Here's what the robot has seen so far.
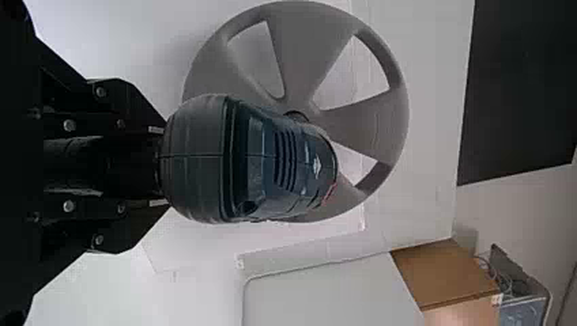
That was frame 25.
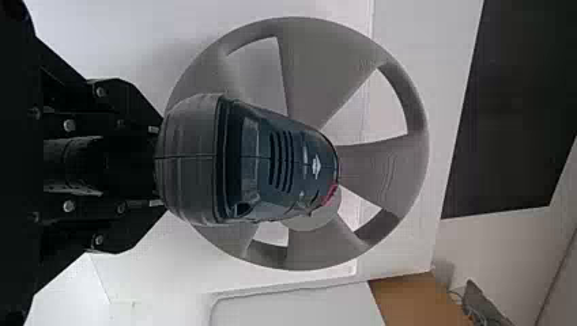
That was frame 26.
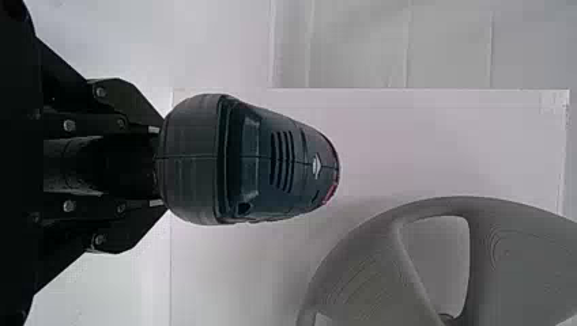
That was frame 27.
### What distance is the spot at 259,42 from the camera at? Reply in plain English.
73.3 cm or so.

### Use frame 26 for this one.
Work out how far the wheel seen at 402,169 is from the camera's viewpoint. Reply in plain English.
The wheel seen at 402,169 sits about 30.5 cm away.

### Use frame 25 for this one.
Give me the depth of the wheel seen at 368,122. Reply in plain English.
Roughly 35.7 cm.

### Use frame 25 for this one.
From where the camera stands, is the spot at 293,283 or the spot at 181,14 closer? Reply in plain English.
Should be the spot at 181,14.

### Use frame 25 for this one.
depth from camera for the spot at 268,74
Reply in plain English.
Its depth is about 41.8 cm.

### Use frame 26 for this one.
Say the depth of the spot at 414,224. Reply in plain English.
I'd say 122.6 cm.

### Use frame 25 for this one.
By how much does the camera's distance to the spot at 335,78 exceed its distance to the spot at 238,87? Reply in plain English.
Looks like 7.8 cm.

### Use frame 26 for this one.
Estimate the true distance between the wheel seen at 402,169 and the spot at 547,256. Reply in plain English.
Roughly 184.1 cm in a straight line.

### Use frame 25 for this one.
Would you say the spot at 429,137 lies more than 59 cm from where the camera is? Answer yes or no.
yes

